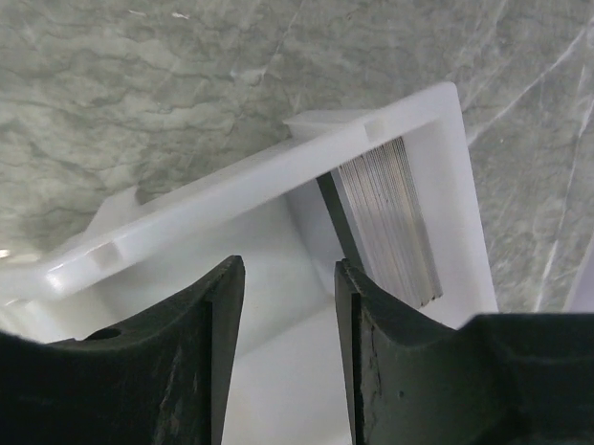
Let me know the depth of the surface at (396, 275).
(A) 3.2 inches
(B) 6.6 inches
B
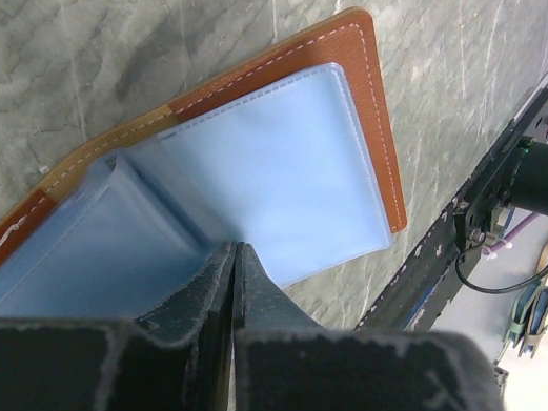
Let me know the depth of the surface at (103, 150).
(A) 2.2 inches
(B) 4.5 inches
B
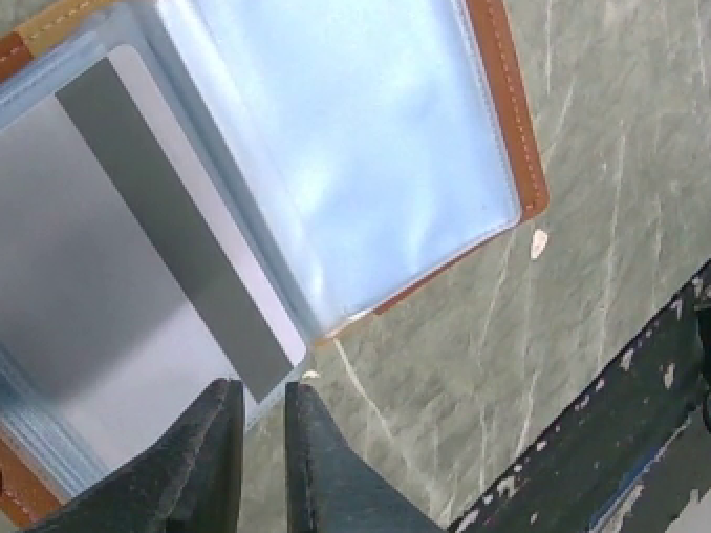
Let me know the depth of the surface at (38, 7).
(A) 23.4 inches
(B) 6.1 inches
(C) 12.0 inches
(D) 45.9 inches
B
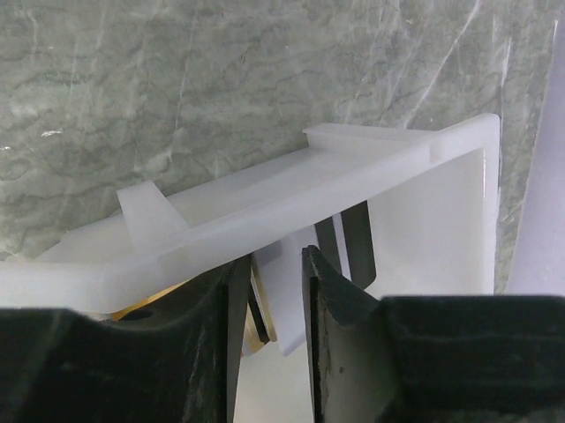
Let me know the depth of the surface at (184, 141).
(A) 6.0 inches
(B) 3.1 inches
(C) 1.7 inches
A
